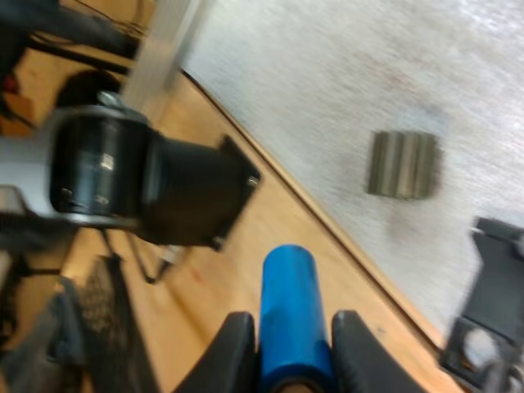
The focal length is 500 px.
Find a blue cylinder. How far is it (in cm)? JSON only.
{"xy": [293, 347], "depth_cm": 9.9}
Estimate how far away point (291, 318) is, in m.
0.11
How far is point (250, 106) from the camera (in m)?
0.47
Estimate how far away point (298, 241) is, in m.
0.40
